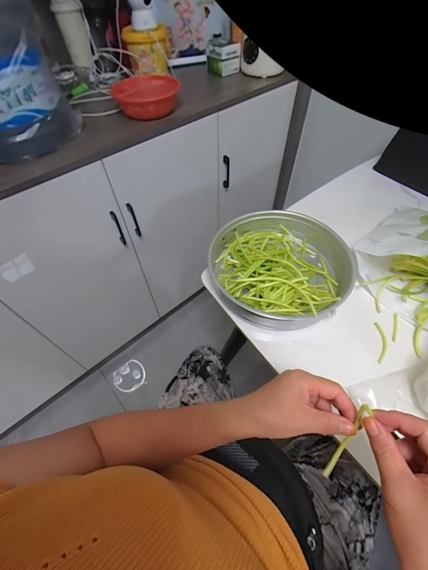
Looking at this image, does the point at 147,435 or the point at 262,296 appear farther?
the point at 262,296

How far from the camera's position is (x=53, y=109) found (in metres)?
0.569

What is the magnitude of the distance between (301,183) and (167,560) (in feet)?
4.429

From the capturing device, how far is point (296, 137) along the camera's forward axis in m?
1.075

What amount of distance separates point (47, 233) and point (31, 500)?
66.7 cm

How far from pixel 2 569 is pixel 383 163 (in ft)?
3.119

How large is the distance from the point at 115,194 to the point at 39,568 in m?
0.688

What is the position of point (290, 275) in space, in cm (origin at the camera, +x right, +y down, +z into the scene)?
(13.7, -1.7, 47.7)

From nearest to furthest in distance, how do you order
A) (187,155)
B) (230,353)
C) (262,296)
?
(262,296), (187,155), (230,353)

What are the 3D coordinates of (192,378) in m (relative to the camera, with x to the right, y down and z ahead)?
(-0.054, 0.227, 0.635)

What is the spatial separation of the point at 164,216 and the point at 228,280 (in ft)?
1.463

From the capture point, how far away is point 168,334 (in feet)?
4.316

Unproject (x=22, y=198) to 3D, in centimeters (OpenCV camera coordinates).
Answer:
(-41.8, -18.8, 55.2)

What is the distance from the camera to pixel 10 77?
472mm

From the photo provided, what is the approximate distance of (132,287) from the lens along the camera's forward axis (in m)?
1.031

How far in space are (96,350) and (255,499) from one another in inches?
37.54

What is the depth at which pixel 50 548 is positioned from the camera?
0.519 ft

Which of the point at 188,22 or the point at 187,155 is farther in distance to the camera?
the point at 188,22

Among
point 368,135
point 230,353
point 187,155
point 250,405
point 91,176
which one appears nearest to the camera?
point 250,405

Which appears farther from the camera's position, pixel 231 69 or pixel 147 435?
pixel 231 69

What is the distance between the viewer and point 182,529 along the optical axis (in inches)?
8.20

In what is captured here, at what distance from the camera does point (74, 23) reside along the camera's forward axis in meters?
0.811

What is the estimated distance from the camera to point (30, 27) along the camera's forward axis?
48.2 centimetres
